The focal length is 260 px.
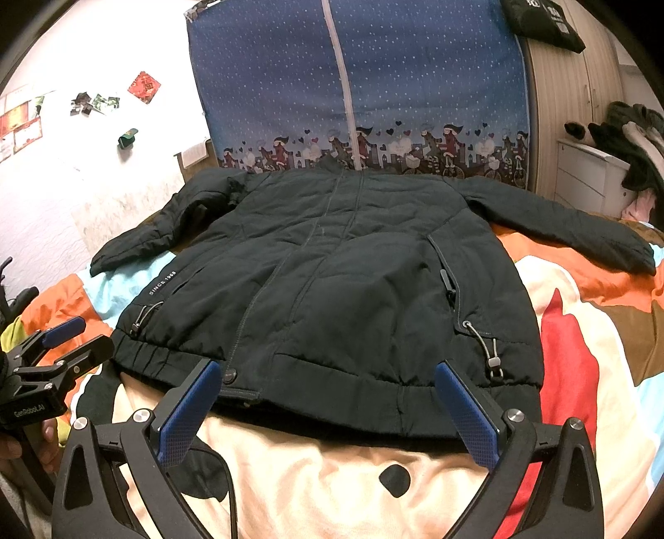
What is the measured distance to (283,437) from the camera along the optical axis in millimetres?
159

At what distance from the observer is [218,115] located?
580mm

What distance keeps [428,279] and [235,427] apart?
7.67 inches

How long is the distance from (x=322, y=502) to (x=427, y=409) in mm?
92

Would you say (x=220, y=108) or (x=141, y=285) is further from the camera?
(x=220, y=108)

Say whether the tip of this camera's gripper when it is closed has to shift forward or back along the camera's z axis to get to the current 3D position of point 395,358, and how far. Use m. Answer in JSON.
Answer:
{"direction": "forward", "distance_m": 0.032}

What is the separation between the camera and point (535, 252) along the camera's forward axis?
0.877ft

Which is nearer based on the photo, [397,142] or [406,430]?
[406,430]

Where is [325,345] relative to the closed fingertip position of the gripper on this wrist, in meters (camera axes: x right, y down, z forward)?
(-0.003, 0.001, 0.033)

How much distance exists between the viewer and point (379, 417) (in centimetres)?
13.6

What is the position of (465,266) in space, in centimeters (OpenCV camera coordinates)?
(12.6, -1.9, 21.0)

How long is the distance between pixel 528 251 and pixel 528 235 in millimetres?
43

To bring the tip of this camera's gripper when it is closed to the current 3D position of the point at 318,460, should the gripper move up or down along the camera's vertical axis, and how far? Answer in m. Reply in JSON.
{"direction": "down", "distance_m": 0.083}

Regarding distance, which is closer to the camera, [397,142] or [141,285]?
[141,285]

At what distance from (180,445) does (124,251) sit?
1.441 feet

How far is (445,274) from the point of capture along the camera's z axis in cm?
20.5

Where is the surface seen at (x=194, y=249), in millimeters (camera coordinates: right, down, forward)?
(-184, -52, 316)

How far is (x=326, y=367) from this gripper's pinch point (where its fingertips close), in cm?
2.9

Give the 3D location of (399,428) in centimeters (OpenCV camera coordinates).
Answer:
(4.2, 8.4, 13.1)

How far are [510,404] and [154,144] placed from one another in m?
2.016

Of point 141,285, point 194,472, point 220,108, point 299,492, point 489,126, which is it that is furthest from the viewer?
point 220,108

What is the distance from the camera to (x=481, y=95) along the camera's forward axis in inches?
15.63

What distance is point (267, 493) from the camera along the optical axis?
0.411 ft

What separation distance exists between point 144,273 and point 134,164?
5.281 feet

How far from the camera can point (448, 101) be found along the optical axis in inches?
17.26

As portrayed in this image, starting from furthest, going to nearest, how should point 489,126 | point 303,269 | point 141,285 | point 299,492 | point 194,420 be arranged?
1. point 489,126
2. point 141,285
3. point 303,269
4. point 299,492
5. point 194,420

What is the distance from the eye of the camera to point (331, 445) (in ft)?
0.505
